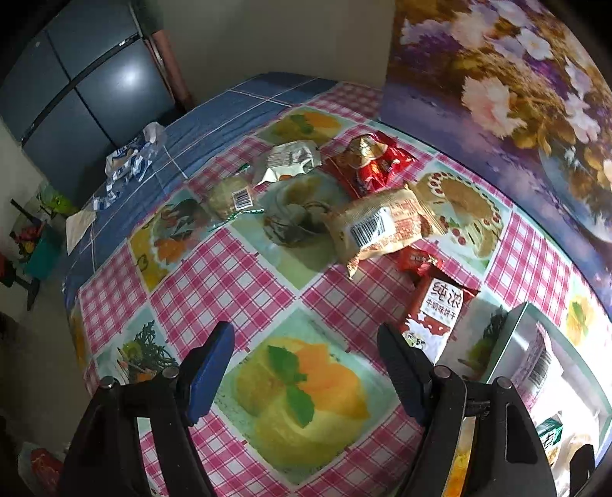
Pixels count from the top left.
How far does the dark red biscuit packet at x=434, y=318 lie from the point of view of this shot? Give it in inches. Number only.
5.8
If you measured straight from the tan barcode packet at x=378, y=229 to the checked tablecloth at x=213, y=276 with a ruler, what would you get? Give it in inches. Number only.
6.3
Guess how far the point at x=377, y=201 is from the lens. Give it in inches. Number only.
7.3
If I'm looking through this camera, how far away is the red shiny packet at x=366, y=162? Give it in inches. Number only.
8.8
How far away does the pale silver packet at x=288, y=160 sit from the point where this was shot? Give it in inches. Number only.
10.4
